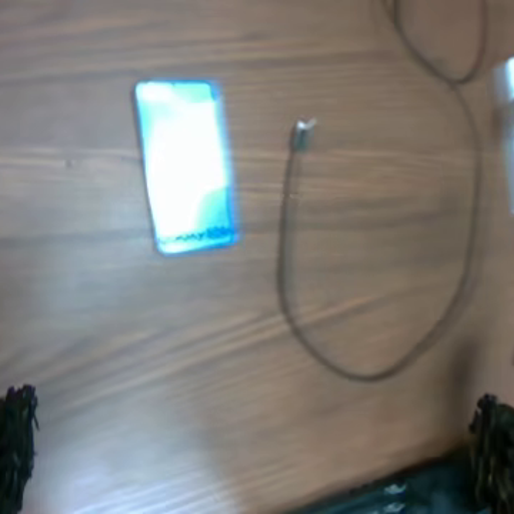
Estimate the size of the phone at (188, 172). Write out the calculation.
True span ≈ 15.8 cm
Edges: (175, 80), (199, 249)
Span in pixels = √((199 − 175)² + (249 − 80)²) = 171 px
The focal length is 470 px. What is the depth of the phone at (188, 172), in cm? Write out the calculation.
Depth = focal length × true span ÷ span in pixels = 470 × 15.8 ÷ 171 = 43.4 cm
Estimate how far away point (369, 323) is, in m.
0.522
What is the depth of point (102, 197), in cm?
40.6
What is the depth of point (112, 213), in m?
0.409
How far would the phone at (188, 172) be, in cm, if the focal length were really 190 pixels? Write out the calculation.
Depth = focal length × true span ÷ span in pixels = 190 × 15.8 ÷ 171 = 17.6 cm
